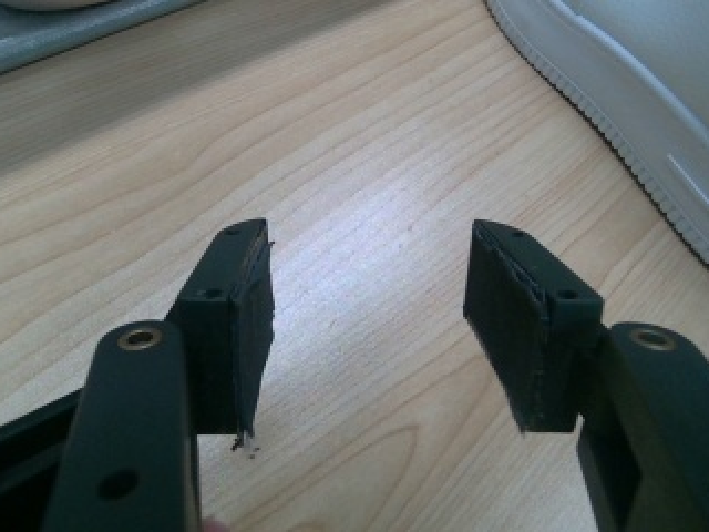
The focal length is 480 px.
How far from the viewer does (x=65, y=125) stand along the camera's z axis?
17.5 cm

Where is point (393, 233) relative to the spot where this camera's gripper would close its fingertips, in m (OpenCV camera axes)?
(0.008, -0.014, 0.070)

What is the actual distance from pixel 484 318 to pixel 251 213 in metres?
0.099

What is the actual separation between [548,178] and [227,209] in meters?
0.137

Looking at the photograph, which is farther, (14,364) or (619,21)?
(619,21)

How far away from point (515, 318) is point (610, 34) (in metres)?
0.181

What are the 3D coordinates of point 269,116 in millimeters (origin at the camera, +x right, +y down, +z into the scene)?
(-35, -61, 197)

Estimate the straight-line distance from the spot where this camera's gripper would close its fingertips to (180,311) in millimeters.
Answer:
49

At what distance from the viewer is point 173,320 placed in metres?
0.078

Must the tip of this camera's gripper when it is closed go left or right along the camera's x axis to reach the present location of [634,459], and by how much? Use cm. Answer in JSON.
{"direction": "right", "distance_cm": 3.2}

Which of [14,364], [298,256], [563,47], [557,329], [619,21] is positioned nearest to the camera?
[557,329]

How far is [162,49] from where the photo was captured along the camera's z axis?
0.202m

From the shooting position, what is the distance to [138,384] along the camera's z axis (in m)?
0.063

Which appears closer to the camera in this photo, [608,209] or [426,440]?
[426,440]

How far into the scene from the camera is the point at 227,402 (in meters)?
0.081

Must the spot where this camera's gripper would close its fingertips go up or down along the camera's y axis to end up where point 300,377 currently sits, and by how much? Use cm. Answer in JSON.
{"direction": "down", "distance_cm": 3.3}

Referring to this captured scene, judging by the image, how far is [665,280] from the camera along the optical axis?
0.649ft

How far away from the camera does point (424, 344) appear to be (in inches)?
6.44

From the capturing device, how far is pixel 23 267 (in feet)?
0.486

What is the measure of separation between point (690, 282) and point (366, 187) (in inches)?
5.45

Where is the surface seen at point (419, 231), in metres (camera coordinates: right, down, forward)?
(0.025, -0.013, 0.185)

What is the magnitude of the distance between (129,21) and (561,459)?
23.8 centimetres

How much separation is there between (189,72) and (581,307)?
183mm

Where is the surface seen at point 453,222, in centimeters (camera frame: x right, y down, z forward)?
(3.8, -1.7, 19.0)

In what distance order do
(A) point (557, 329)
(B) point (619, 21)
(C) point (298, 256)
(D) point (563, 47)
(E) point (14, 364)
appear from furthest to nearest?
(D) point (563, 47) > (B) point (619, 21) > (C) point (298, 256) > (E) point (14, 364) > (A) point (557, 329)

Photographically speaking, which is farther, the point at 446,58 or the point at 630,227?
the point at 446,58

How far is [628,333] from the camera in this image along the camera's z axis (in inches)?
2.96
